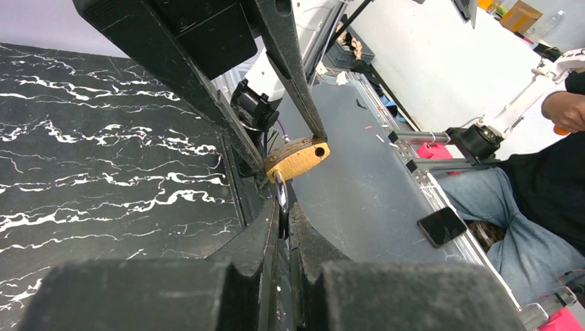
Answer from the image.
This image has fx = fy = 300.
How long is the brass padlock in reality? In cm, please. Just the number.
4

